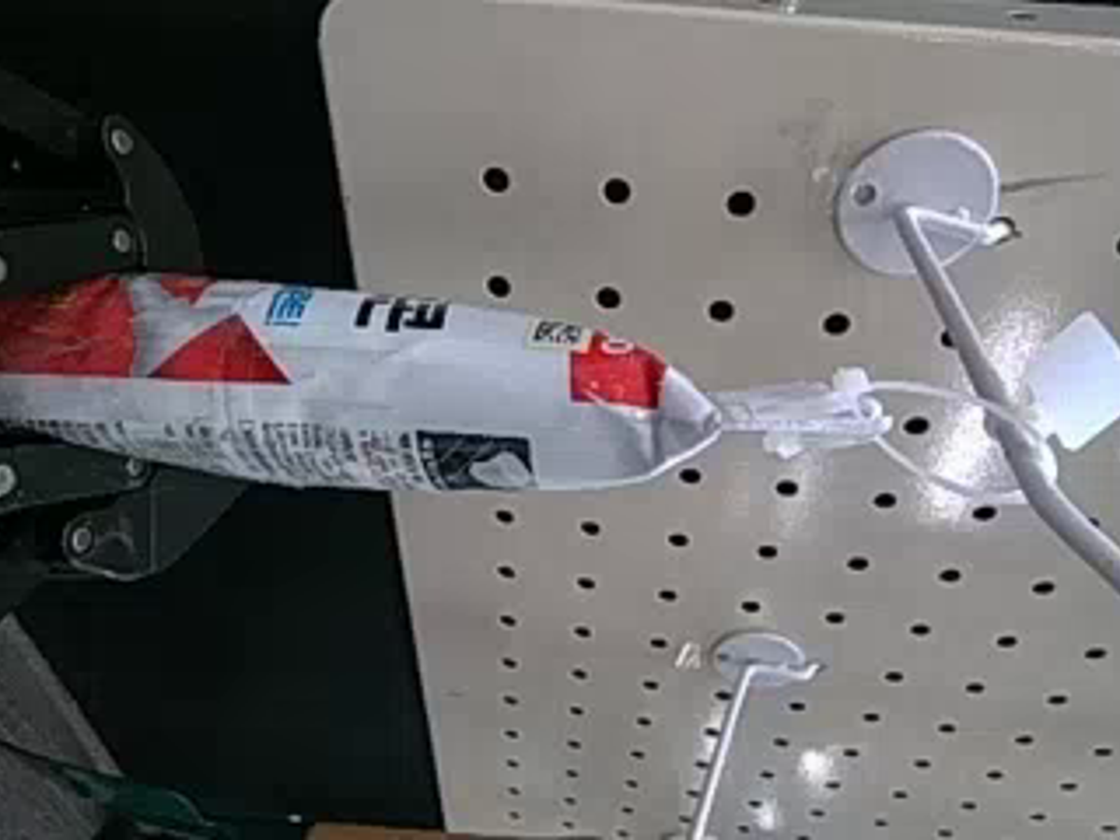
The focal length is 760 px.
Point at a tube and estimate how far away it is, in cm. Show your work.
Pixel: (421, 393)
Endpoints: (318, 484), (336, 293)
Size in pixels = √((336 − 318)² + (484 − 293)²) = 192 px
Real size ≈ 2.6 cm
Distance from the camera = focal length × real size ÷ size in pixels = 760 × 2.6 ÷ 192 = 10.3 cm
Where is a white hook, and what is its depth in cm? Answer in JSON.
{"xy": [971, 358], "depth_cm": 12.4}
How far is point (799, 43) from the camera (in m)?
0.15
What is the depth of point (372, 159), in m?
0.18
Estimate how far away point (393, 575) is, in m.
0.32
